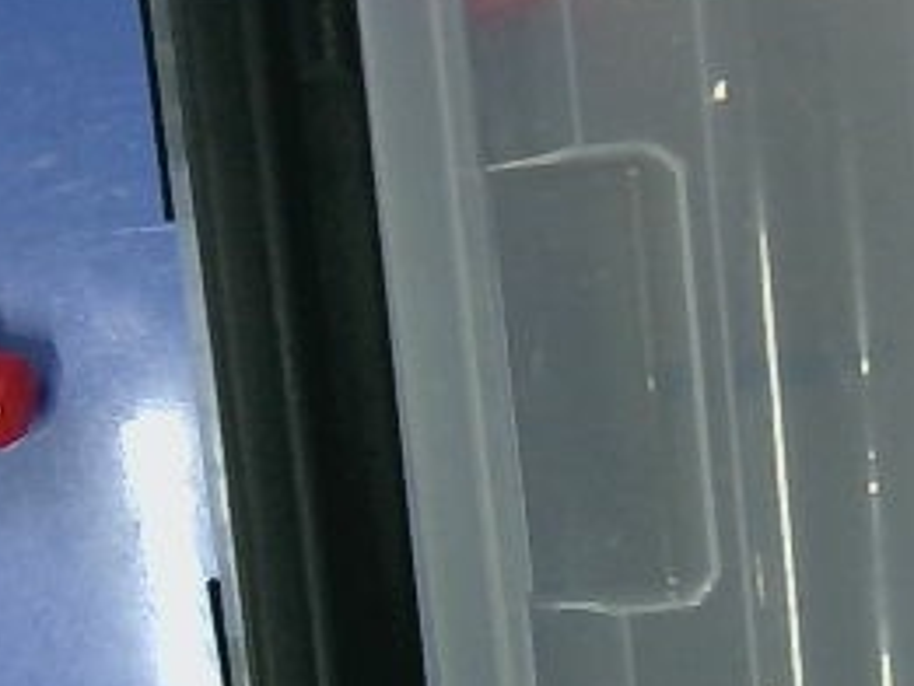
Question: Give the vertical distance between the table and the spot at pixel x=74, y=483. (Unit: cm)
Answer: 0.0

